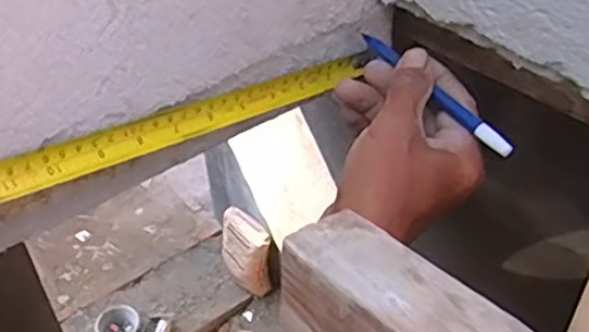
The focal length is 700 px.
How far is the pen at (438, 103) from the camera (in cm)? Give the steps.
Edge pixels: (363, 39), (512, 155)
Physical size across the line of sight ≈ 12.1 cm
Size in pixels = √((512 - 363)² + (155 - 39)²) = 189 px
Distance = focal length × physical size / size in pixels = 700 × 12.1 / 189 = 44.8 cm
